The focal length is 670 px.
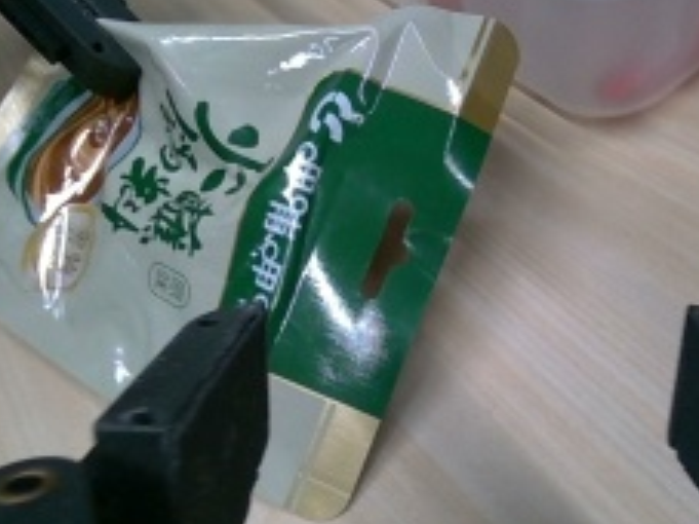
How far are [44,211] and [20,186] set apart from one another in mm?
17

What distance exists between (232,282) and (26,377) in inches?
2.82

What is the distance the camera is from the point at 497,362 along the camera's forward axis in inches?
6.30

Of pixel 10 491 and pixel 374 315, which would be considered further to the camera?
pixel 374 315

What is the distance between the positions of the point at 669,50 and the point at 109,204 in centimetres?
16.2

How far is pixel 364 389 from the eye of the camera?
0.497ft

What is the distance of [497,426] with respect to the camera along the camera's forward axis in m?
0.151

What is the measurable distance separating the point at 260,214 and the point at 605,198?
0.301 ft

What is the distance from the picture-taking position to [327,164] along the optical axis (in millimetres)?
158

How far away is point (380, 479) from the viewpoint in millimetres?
152

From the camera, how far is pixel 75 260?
0.667 ft

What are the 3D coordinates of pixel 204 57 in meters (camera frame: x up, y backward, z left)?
(0.054, -0.183, 0.038)

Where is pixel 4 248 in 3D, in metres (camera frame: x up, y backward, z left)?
(0.004, -0.218, 0.107)

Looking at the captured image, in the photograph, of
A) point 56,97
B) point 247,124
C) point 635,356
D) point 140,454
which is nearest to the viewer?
point 140,454

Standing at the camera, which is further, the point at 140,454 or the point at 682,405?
the point at 682,405

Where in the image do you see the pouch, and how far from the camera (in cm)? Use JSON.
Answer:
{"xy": [263, 204], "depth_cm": 16.5}

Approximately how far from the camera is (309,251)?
6.15 inches

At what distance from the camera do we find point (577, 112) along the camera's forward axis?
19.0cm
